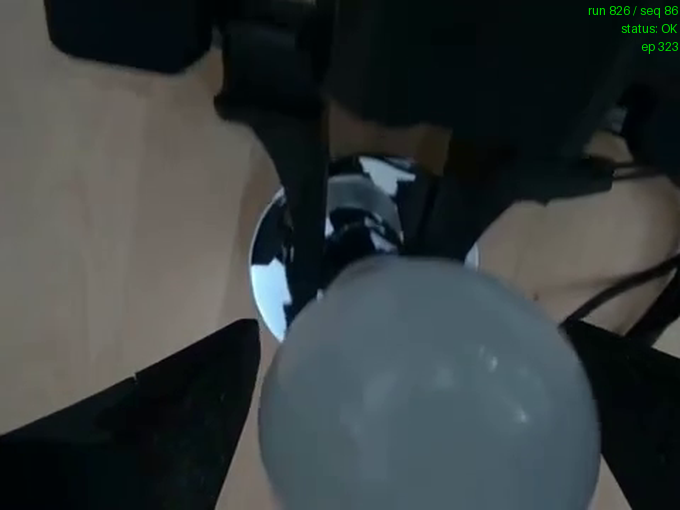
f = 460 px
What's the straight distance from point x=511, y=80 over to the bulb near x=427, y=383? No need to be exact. 50 mm.
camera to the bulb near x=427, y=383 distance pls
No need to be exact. 72 mm.
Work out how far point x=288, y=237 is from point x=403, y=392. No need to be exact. 140 mm.
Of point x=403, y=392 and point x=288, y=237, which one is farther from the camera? Point x=288, y=237.
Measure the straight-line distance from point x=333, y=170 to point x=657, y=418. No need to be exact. 152 mm.
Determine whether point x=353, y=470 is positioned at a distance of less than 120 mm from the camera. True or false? True.
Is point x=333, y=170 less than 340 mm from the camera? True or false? True.
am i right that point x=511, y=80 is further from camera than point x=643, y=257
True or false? False.
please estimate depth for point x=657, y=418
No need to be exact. 72 mm.
